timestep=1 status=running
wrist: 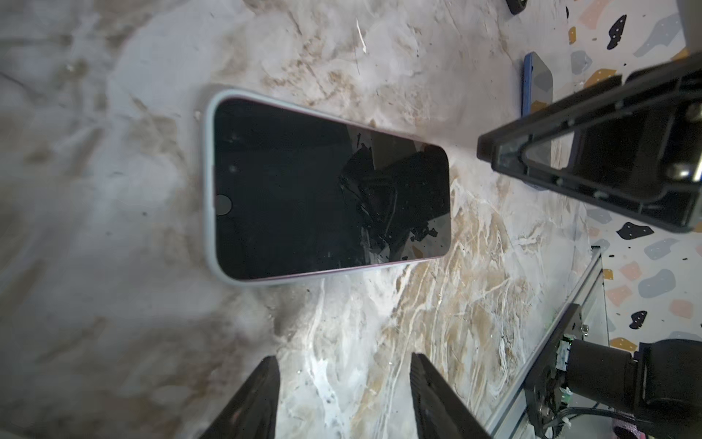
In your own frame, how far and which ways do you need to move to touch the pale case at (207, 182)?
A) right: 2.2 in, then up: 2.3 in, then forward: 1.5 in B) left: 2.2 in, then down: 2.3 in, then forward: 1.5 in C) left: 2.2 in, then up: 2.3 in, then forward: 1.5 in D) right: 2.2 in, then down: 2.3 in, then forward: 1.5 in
C
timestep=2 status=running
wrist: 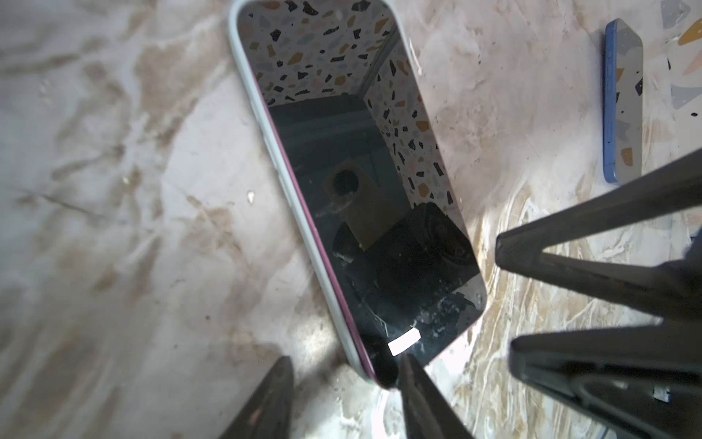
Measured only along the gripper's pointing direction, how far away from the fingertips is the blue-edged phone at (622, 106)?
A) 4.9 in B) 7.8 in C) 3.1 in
B
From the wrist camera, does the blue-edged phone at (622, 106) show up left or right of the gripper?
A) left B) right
B
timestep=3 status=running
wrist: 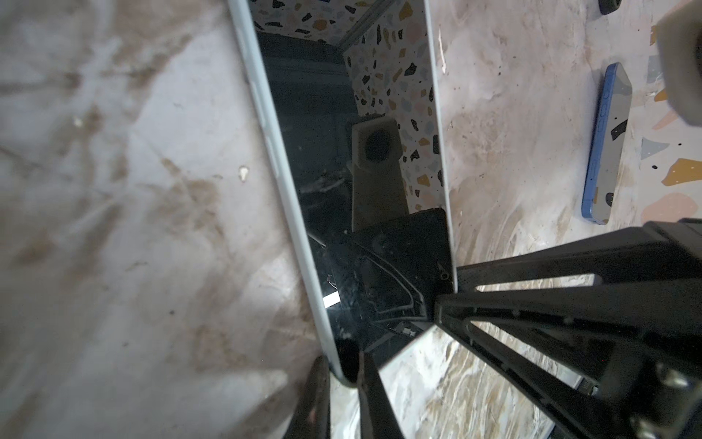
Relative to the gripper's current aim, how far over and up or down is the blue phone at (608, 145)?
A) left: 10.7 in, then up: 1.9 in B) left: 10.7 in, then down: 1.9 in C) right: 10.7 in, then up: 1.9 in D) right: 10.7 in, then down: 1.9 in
C
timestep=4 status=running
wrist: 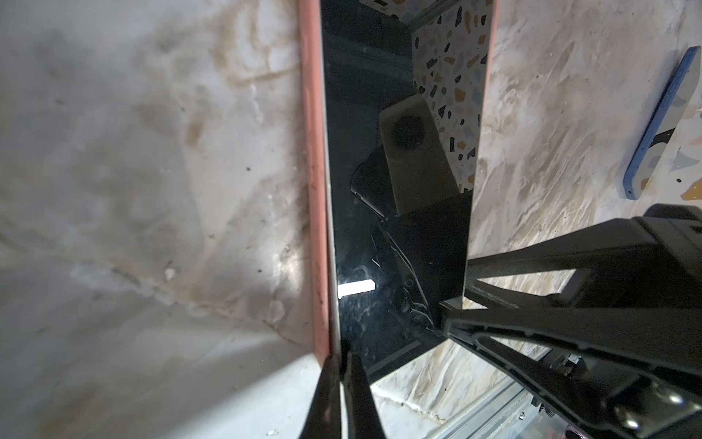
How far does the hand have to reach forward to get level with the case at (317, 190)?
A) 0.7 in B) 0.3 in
A
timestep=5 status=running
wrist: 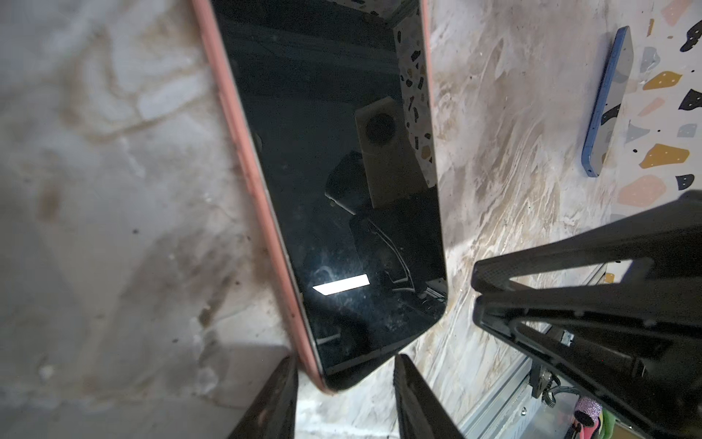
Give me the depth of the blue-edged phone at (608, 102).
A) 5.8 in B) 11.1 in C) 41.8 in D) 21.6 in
B
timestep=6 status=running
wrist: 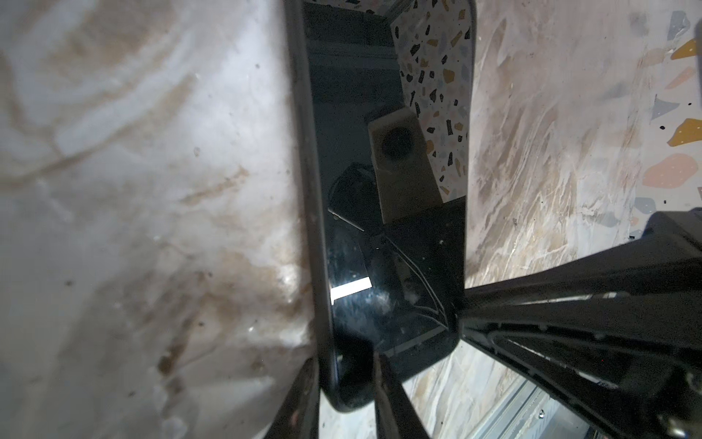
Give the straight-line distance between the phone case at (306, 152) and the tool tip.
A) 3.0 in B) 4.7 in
A
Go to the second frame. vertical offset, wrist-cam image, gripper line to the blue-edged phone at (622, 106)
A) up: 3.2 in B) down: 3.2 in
A
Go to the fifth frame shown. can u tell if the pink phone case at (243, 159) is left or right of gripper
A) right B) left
B
